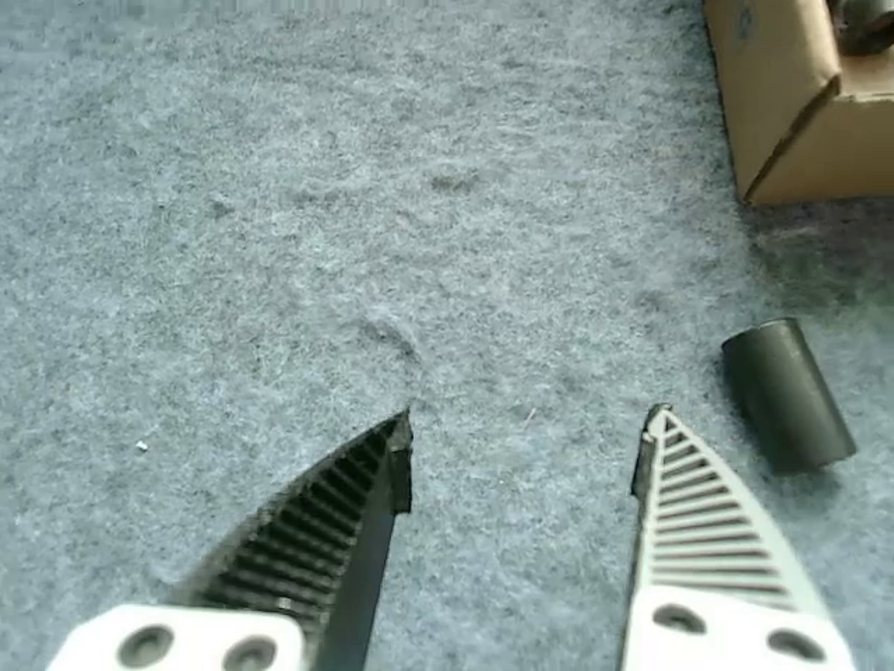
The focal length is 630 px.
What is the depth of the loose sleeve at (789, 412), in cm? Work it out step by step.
Actual span: about 3.3 cm
Edge pixels: (750, 329), (816, 468)
Apparent span = sqrt((816 - 750)^2 + (468 - 329)^2) = 154 px
Depth = focal length * actual span / apparent span = 630 * 3.3 / 154 = 13.5 cm
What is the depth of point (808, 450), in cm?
14.0
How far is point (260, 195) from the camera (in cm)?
19.2
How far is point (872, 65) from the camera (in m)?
0.174
